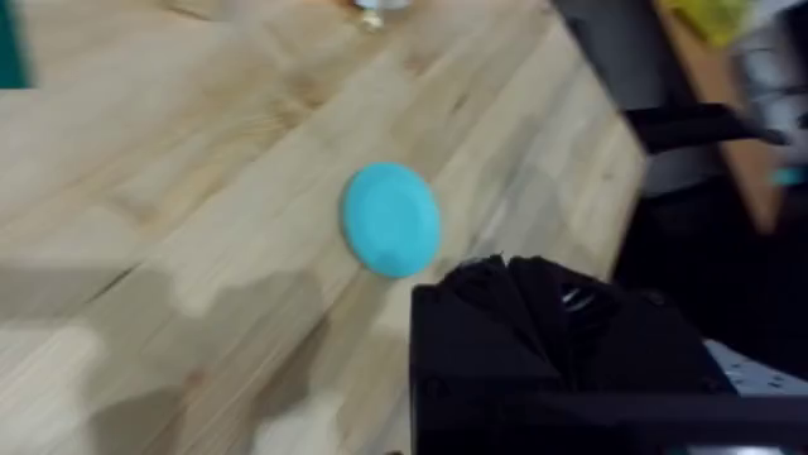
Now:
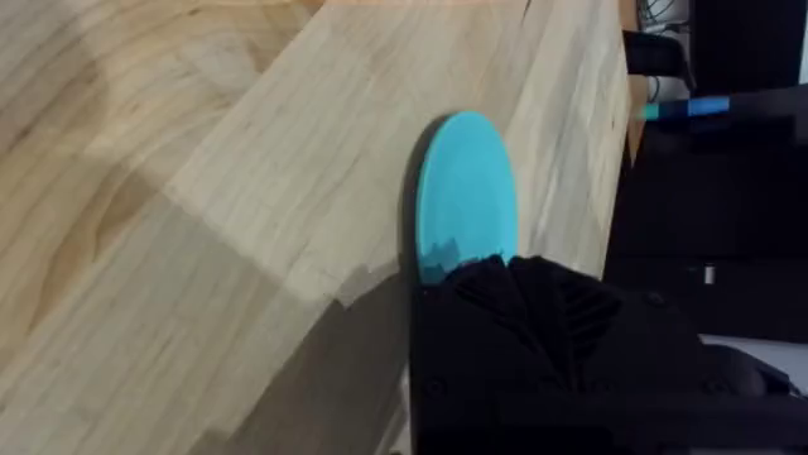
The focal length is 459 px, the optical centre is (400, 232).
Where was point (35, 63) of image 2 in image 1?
[200, 150]
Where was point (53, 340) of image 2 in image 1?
[198, 217]
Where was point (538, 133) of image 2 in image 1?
[475, 177]
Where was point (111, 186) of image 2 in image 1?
[216, 180]
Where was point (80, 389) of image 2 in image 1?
[204, 231]
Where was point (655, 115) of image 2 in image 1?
[791, 179]
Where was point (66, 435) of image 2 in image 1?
[199, 242]
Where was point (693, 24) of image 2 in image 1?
[803, 84]
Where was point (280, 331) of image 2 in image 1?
[272, 237]
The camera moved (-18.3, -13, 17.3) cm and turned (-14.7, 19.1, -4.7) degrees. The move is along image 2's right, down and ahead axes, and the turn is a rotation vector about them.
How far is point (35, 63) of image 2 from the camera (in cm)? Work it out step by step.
In image 1: (200, 150)
Lens distortion: small
With the camera's turn undone = (200, 150) rotated by (14.7, -19.1, 4.7) degrees = (-44, -53)
Disparity in y = -53 - 63 = -116 px
Pixels from centre = -53 - 232 = -285 px
Depth = (focal length · move down - pixels from centre · move ahead) / disparity = (459 · (-13) - (-285) · 17.3) / (-116) = (-5967 - (-4930.5)) / (-116) = -1036.5 / (-116) = 8.9 cm
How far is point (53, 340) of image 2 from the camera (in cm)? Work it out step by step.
In image 1: (198, 217)
Lens distortion: small
With the camera's turn undone = (198, 217) rotated by (14.7, -19.1, 4.7) degrees = (-38, 44)
Disparity in y = 44 - 340 = -296 px
Pixels from centre = 44 - 232 = -188 px
Depth = (focal length · move down - pixels from centre · move ahead) / disparity = (459 · (-13) - (-188) · 17.3) / (-296) = (-5967 - (-3252.4)) / (-296) = -2714.6 / (-296) = 9.2 cm
